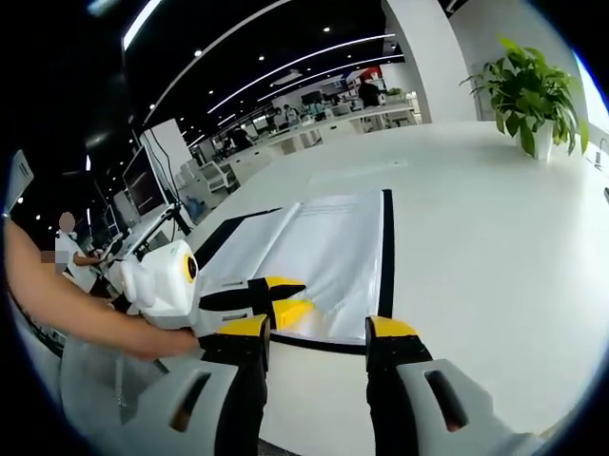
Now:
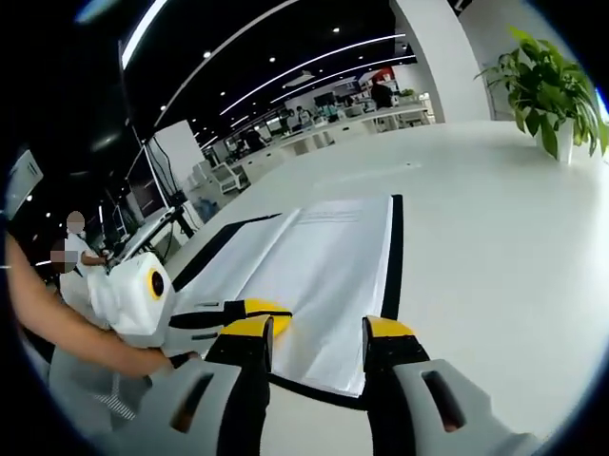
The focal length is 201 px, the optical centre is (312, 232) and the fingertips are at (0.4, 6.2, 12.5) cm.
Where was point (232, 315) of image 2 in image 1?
[256, 293]
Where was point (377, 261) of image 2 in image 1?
[373, 249]
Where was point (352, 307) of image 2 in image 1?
[357, 284]
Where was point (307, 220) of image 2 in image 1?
[309, 213]
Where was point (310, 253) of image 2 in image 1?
[315, 240]
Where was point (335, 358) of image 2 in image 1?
[349, 322]
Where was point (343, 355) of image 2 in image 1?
[356, 319]
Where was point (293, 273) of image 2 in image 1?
[302, 257]
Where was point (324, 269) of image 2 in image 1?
[327, 254]
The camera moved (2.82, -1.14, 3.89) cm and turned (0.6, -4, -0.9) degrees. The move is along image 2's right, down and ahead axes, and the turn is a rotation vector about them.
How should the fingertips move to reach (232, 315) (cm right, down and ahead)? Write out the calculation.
Same point in image 1: (256, 293)
Lens distortion: too large to triangulate
Estimated depth ≈ 17.9 cm
Right of the camera ≈ -8.0 cm
Down from the camera ≈ 8.4 cm
From the fingertips = (right, down, depth) - fingertips = (-8.0, 8.4, 17.9) - (0.4, 6.2, 12.5) = (-8.4, 2.2, 5.4) cm
Between the fingers? no
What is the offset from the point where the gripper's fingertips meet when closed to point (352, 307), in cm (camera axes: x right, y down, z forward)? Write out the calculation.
Same point in image 1: (357, 284)
Lens distortion: too large to triangulate
Estimated depth ≈ 17.3 cm
Right of the camera ≈ 3.7 cm
Down from the camera ≈ 6.9 cm
From the fingertips = (right, down, depth) - fingertips = (3.7, 6.9, 17.3) - (0.4, 6.2, 12.5) = (3.3, 0.7, 4.8) cm
Between the fingers? no
